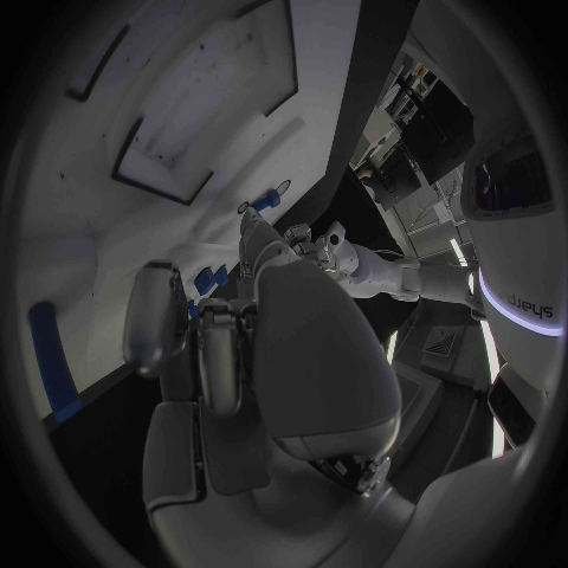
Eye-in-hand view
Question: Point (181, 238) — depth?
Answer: 10.8 cm

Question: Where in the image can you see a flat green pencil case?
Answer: Flat green pencil case not visible

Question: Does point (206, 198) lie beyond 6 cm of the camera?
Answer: Yes

